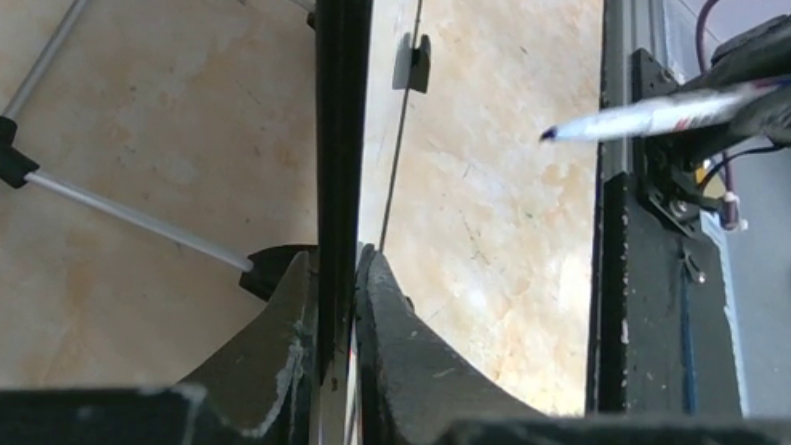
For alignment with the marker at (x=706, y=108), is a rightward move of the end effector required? yes
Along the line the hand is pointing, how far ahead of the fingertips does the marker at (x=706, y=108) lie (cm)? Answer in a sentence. Projected onto the approach axis, the distance from the fingertips to the marker at (x=706, y=108) comes to 6.9 cm.
